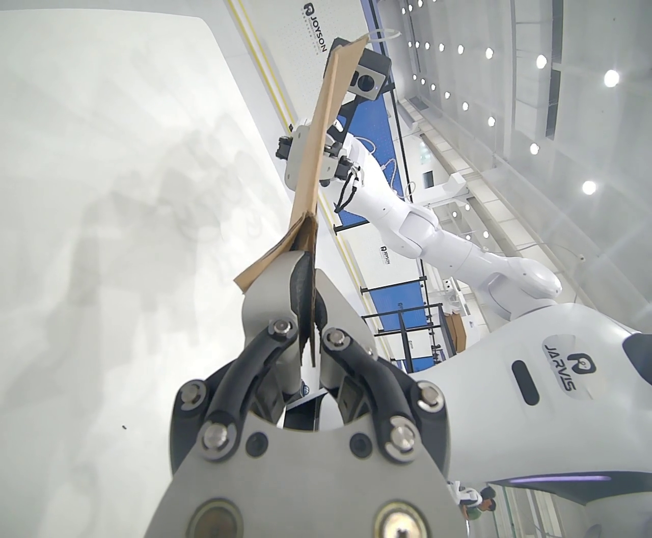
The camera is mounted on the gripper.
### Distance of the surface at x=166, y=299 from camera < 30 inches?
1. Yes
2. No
1. Yes

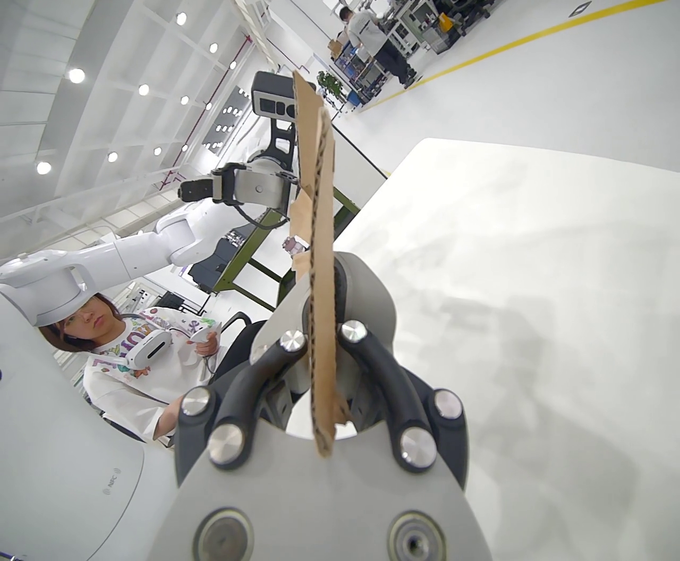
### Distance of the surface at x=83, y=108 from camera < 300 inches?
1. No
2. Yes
2. Yes

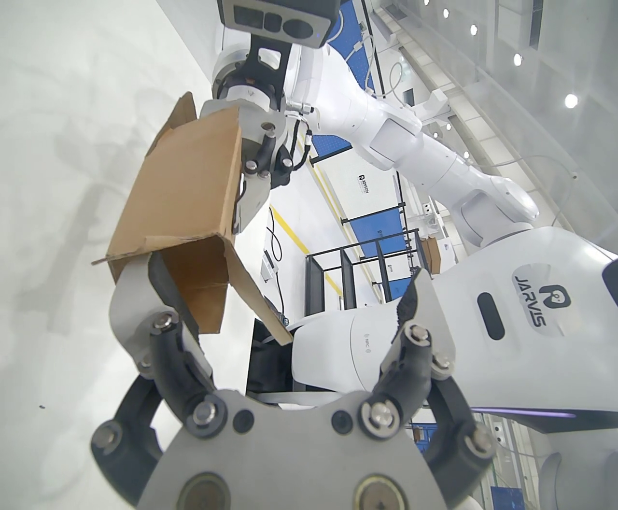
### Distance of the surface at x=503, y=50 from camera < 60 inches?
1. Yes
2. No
2. No

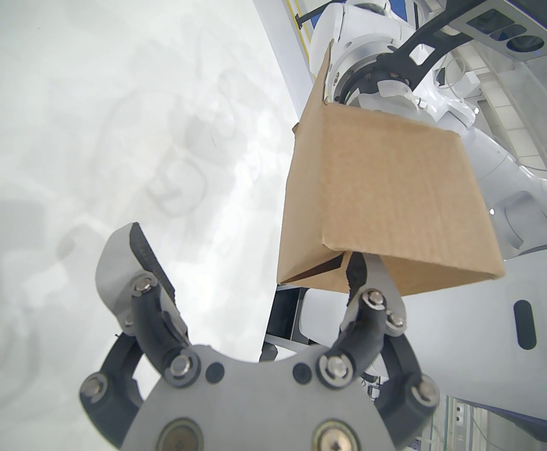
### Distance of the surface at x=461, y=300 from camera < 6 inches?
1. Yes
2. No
2. No

